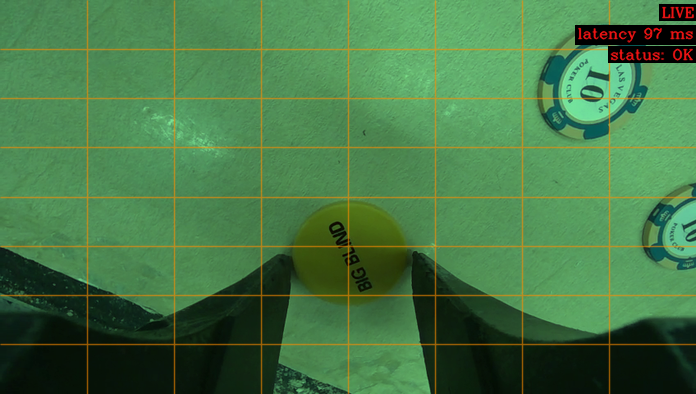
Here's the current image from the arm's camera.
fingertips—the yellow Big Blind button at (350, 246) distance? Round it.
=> 0.01 m
